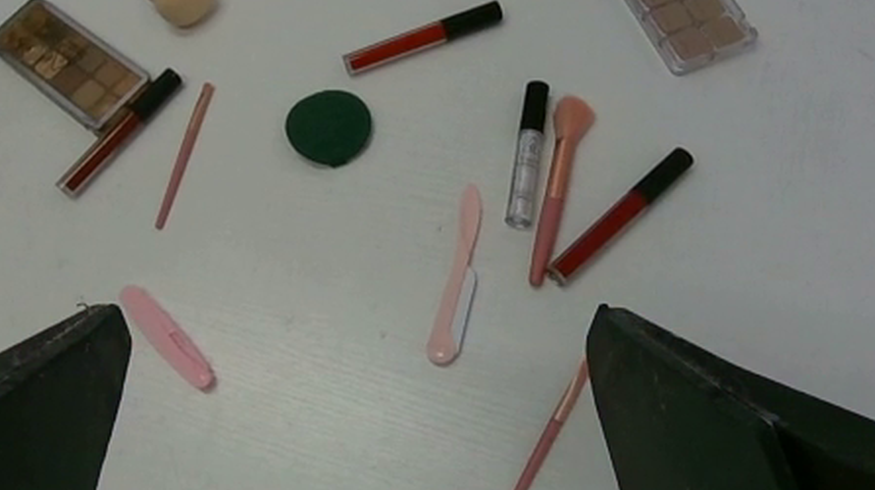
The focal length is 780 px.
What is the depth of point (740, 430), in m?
0.088
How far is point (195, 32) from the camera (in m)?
0.521
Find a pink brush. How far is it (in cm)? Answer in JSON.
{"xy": [575, 118], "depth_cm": 43.9}
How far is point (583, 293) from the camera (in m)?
0.405
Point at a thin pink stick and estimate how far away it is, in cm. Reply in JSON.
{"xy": [208, 89], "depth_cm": 49.8}
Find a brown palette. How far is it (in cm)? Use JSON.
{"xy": [65, 59], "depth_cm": 52.0}
